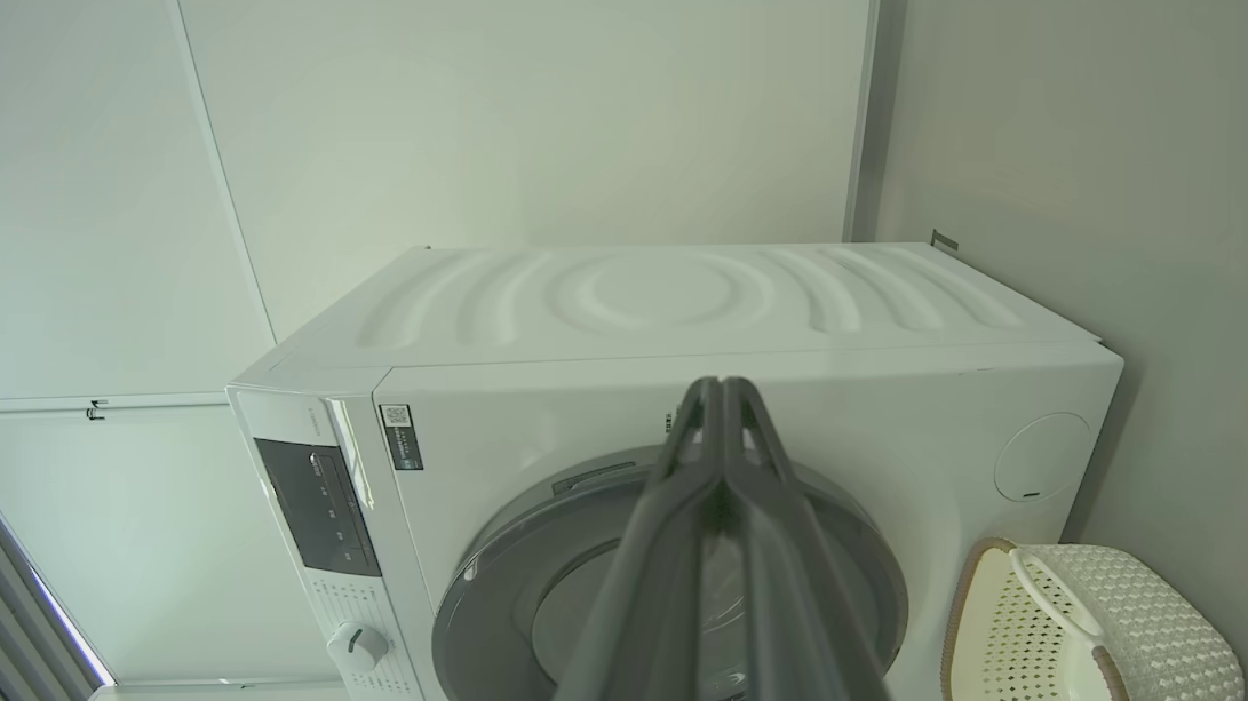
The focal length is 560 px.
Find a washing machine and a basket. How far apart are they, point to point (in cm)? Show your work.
Washing machine: pixel (455, 414), depth ≈ 48.1 cm
Basket: pixel (1121, 668), depth ≈ 44.8 cm
Difference across the image ≈ 60.2 cm
Depth difference = 48.1 - 44.8 = 3.3 cm
Straight-line distance = sqrt(difference across the image^2 + depth difference^2) = sqrt(60.2^2 + 3.3^2) = 60.3 cm
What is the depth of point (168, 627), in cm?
127.2
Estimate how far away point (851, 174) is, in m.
1.065
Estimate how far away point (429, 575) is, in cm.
55.2
